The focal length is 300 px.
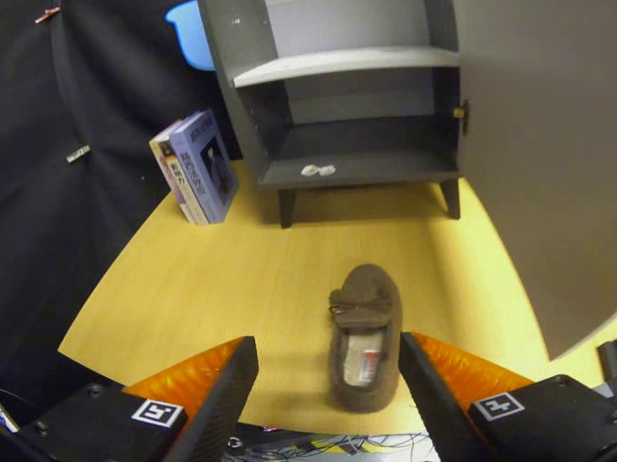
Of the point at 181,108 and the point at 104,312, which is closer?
the point at 104,312

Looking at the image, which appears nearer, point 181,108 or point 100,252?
point 181,108

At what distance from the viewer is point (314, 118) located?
70.6 centimetres

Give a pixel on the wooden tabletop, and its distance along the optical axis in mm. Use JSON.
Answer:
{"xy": [210, 287], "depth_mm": 522}

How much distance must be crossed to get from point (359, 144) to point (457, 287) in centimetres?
35.7

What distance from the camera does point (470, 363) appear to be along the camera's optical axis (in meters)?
0.10

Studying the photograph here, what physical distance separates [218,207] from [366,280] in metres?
0.42

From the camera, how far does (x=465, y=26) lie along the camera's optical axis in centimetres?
25.2

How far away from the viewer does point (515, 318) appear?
329mm

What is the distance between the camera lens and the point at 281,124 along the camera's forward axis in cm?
63.0

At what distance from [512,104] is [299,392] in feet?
1.49

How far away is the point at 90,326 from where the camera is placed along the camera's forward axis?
491 millimetres

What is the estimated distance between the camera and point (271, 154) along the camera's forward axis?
0.56 meters

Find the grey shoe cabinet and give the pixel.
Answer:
[338, 49]

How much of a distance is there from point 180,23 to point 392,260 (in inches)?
35.10

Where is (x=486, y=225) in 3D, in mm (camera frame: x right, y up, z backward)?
(324, 9, -479)

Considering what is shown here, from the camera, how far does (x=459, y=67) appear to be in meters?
0.32

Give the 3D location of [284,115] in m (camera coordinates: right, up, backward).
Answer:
(-0.059, 0.307, -0.648)

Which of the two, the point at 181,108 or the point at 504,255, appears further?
the point at 181,108

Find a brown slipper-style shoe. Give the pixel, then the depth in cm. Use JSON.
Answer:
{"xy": [364, 337], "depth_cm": 34.8}
